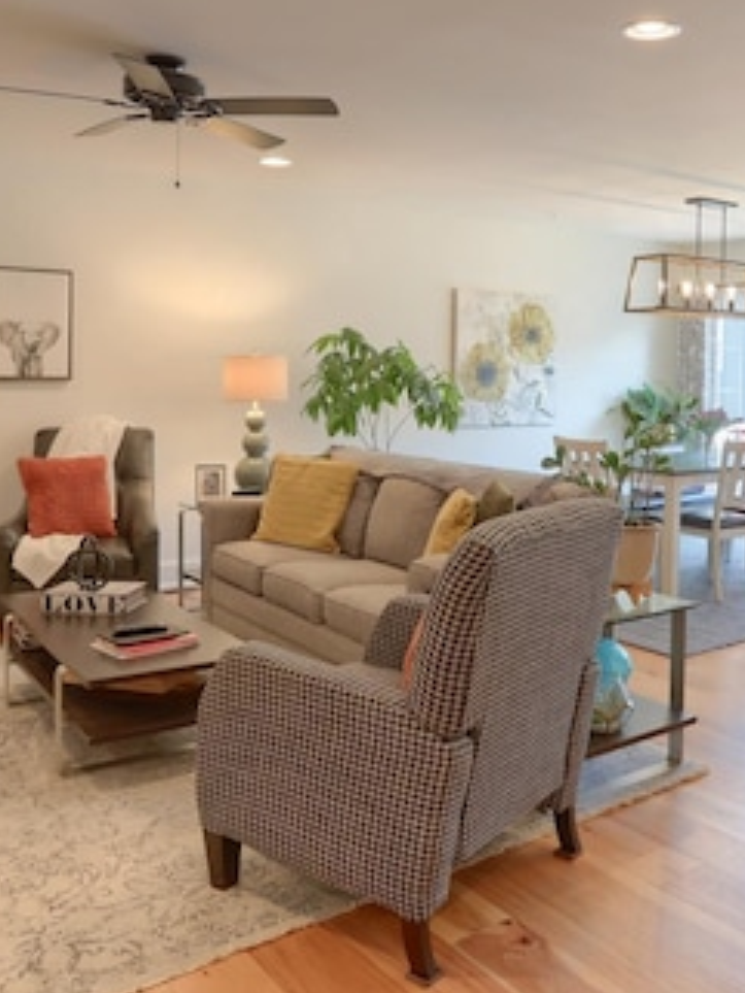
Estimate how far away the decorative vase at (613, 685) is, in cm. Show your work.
Edge pixels: (611, 637), (607, 734)
True span: about 30.5 cm
Span in pixels = sqrt((611 - 607)^2 + (734 - 637)^2) = 97 px
Focal length: about 1010 px
Distance from the camera = focal length * true span / span in pixels = 1010 * 30.5 / 97 = 317.6 cm
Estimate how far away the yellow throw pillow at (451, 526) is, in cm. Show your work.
Edge pixels: (466, 490), (429, 556)
True span: about 30.6 cm
Span in pixels = sqrt((466 - 429)^2 + (556 - 490)^2) = 76 px
Distance from the camera = focal length * true span / span in pixels = 1010 * 30.6 / 76 = 406.7 cm
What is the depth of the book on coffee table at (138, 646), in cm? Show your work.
Edge pixels: (93, 649), (199, 641)
True span: about 34.4 cm
Span in pixels = sqrt((199 - 93)^2 + (649 - 641)^2) = 106 px
Distance from the camera = focal length * true span / span in pixels = 1010 * 34.4 / 106 = 327.8 cm
